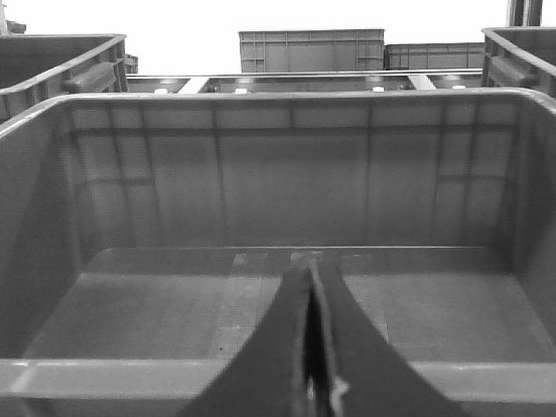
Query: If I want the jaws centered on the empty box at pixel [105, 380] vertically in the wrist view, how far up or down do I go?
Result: About 5.5 centimetres down.
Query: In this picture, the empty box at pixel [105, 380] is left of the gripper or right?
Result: Hmm, left.
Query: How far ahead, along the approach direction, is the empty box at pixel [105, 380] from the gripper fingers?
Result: About 3.4 centimetres along the axis.
